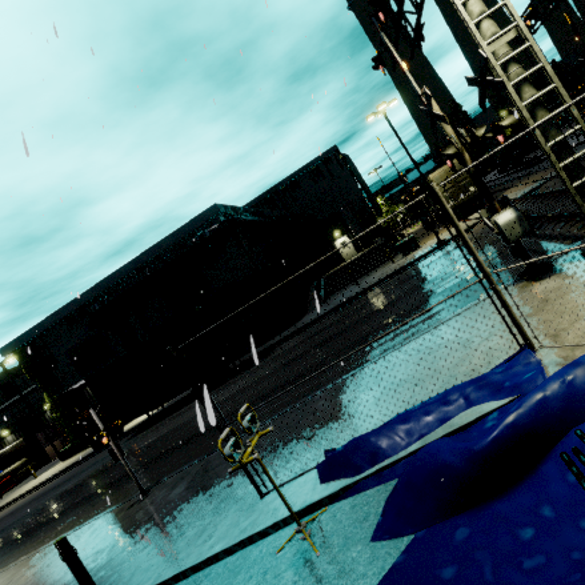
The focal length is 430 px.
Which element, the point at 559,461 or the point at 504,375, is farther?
the point at 504,375

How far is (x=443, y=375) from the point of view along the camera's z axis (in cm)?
783

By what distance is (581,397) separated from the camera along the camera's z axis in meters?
4.58

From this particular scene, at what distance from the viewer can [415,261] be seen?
25.6m

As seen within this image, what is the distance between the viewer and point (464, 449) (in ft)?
15.4

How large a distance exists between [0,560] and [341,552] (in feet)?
60.7

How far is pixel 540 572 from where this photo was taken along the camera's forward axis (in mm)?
3468

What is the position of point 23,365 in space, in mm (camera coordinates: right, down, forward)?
(-21909, 5840, 37579)

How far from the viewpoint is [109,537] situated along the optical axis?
11155 millimetres

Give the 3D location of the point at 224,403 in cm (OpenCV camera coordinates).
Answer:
(-304, 505, 2053)

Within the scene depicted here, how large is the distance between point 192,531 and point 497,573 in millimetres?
6238

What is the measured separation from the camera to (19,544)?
61.4 ft

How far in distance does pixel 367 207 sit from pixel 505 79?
52.0 metres

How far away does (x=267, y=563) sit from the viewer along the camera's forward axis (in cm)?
620

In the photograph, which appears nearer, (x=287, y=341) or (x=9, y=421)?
(x=287, y=341)

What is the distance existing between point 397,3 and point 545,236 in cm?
848

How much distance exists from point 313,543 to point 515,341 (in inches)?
179

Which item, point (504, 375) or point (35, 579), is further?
point (35, 579)

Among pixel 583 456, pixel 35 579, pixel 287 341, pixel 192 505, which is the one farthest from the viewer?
pixel 287 341

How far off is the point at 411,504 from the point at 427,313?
920 centimetres

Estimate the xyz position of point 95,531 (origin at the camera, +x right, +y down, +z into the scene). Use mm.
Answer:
(-5253, 6390, 12529)

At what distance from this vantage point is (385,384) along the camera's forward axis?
30.2 ft

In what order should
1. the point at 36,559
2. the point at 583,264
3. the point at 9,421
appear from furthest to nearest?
the point at 9,421, the point at 36,559, the point at 583,264
